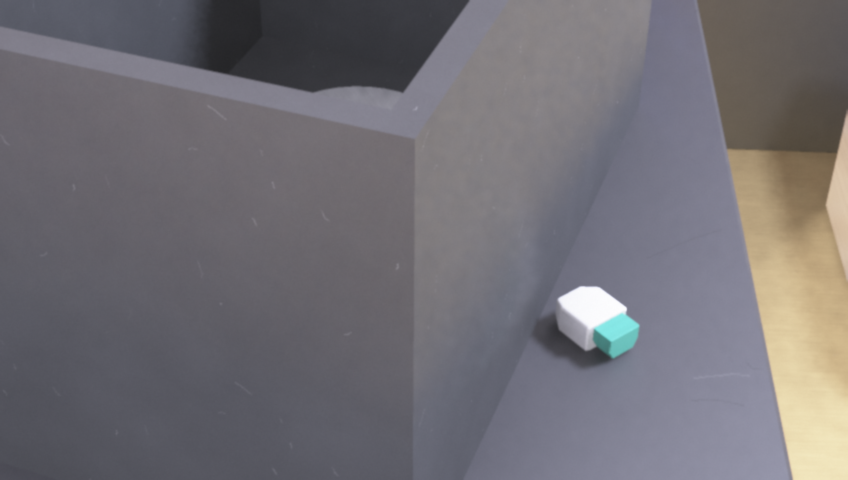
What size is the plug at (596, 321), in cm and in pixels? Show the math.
True size ~ 3.2 cm
Edges: (563, 297), (630, 347)
Apparent size = sqrt((630 - 563)**2 + (347 - 297)**2) = 84 px
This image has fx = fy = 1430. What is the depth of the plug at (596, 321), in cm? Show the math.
Distance = focal length * true size / apparent size = 1430 * 3.2 / 84 = 54.5 cm
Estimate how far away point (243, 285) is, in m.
0.396
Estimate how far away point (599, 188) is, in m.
0.618
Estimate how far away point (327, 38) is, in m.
0.700
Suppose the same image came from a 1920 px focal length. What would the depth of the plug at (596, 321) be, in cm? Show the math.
Distance = focal length * true size / apparent size = 1920 * 3.2 / 84 = 73.1 cm
